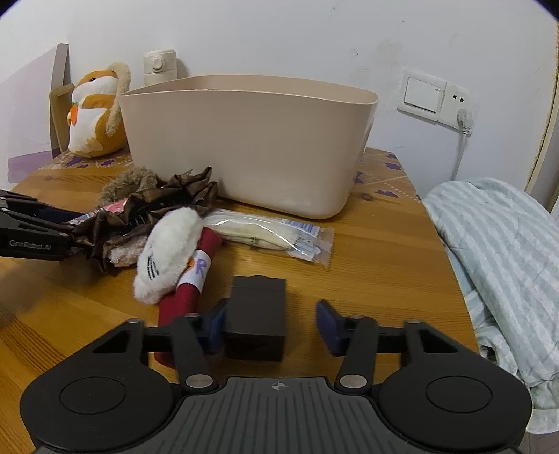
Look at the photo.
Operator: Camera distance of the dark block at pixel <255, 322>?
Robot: about 11.5 cm
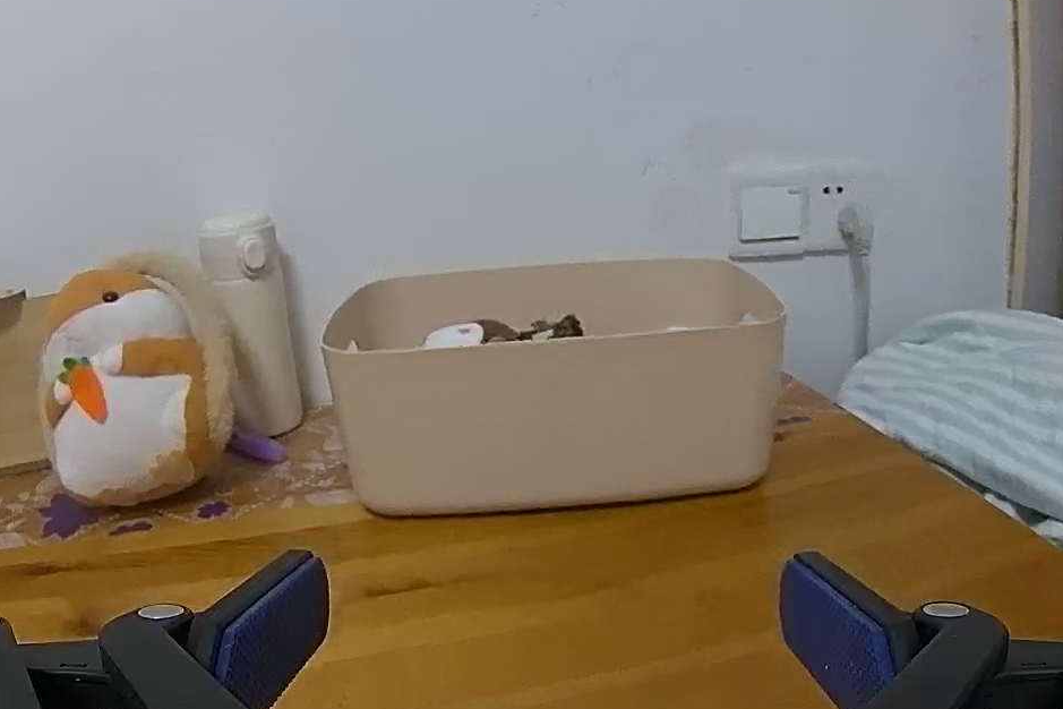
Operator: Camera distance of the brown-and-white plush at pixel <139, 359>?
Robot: about 53.3 cm
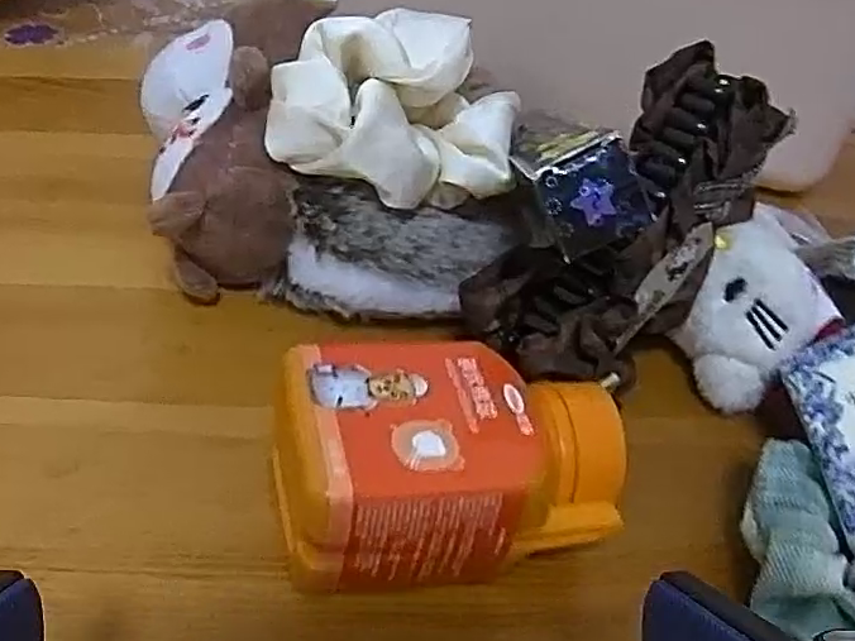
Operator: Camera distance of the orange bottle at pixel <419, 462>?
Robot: about 20.8 cm
